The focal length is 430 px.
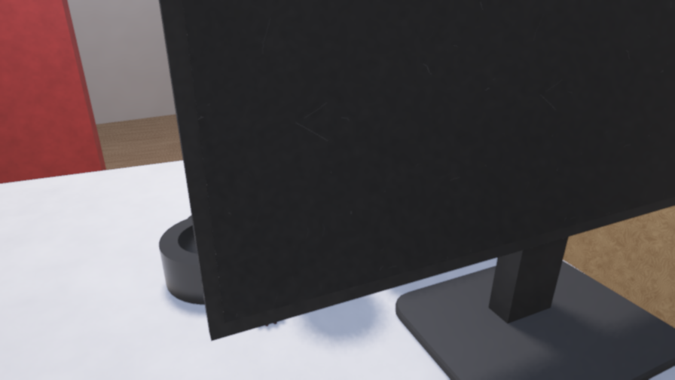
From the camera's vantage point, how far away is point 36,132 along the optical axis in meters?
1.992

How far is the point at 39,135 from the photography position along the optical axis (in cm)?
200.2

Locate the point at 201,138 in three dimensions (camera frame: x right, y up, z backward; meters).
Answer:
(-0.066, 0.025, -0.210)

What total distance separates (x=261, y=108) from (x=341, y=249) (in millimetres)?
104

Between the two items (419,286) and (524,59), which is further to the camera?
(419,286)

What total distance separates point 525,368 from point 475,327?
0.054 m

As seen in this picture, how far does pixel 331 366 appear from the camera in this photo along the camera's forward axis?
36.6 cm

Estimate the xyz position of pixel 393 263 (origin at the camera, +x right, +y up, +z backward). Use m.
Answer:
(0.038, -0.050, -0.295)

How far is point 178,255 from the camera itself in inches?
16.98

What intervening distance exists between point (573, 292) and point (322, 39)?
0.380m

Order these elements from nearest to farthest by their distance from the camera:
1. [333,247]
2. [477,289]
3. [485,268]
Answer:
[333,247]
[477,289]
[485,268]

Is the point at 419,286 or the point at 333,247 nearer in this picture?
the point at 333,247

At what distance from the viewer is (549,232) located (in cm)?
35.7

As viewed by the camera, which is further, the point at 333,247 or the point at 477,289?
the point at 477,289

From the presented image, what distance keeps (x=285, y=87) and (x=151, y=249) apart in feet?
1.293

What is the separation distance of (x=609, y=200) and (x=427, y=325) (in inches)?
7.57

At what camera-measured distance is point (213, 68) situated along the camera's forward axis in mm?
200

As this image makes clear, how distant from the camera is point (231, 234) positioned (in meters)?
0.236

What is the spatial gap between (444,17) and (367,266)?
0.158m

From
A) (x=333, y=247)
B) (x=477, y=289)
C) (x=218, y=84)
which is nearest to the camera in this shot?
(x=218, y=84)

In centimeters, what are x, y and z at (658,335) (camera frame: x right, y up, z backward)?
(28.5, -13.0, -38.6)

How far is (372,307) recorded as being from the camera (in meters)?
0.435

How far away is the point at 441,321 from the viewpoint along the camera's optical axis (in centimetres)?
40.1
